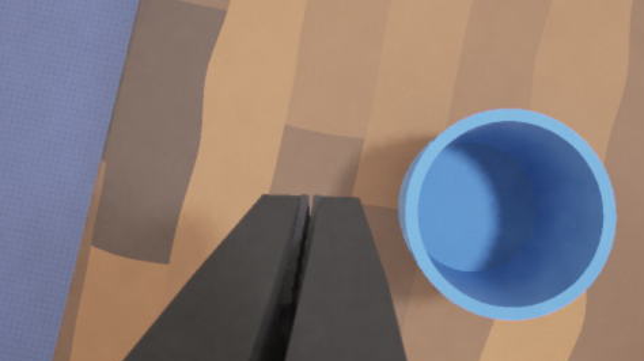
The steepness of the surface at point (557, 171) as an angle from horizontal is 88 deg.
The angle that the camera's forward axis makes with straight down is 4 deg.
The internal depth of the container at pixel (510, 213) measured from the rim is 61 millimeters.
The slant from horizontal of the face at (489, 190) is 0 deg.
